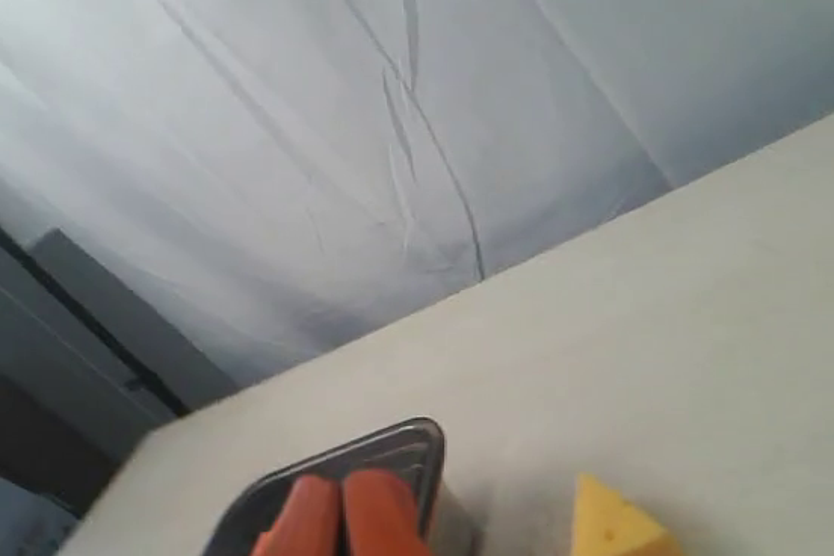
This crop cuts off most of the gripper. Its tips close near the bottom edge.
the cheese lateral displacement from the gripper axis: Right by 13.8 centimeters
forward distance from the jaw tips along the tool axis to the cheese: 20.3 centimeters
